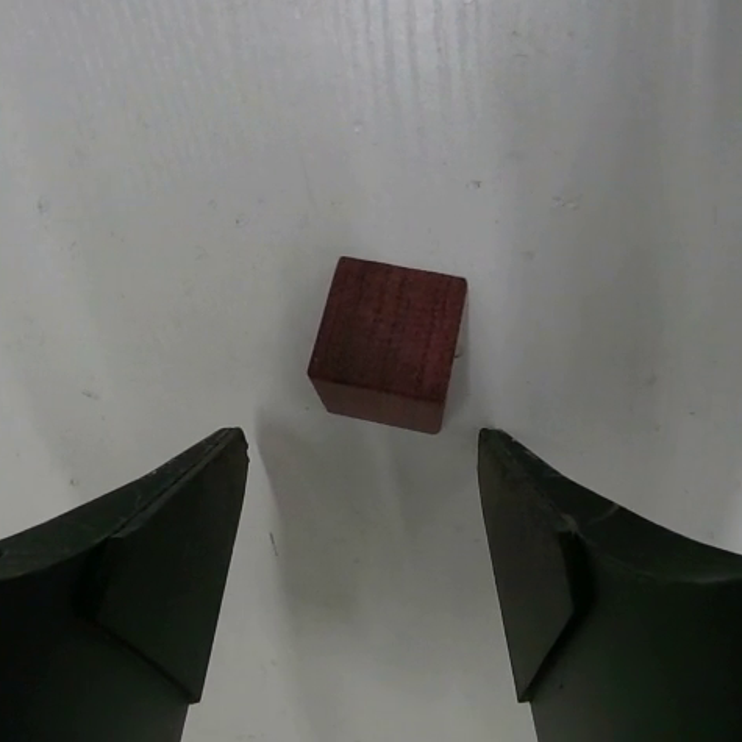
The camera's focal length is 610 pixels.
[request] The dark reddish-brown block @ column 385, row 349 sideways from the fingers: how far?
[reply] 0.007 metres to the right.
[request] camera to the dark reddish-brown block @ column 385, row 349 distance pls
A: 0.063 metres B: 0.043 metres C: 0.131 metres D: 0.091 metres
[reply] C
